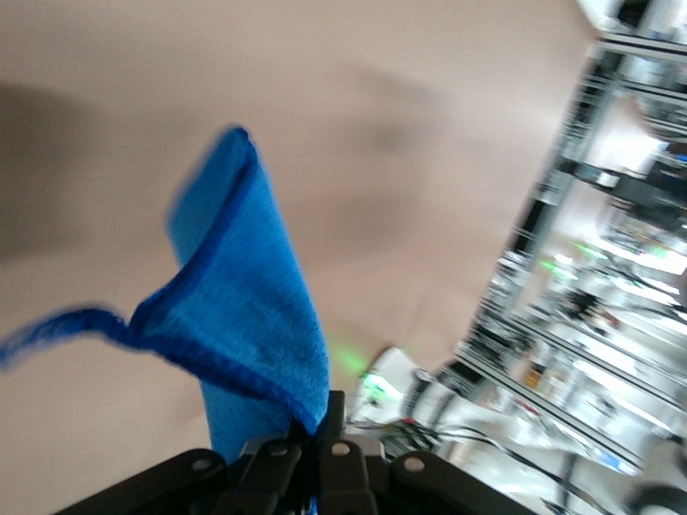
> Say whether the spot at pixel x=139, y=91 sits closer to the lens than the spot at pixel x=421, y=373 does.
Yes
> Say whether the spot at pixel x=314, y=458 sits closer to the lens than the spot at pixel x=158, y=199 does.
Yes
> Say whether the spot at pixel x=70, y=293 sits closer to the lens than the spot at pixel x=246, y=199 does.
No
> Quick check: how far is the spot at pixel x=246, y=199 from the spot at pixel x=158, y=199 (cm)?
30.0
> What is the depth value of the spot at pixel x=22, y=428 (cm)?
46.0
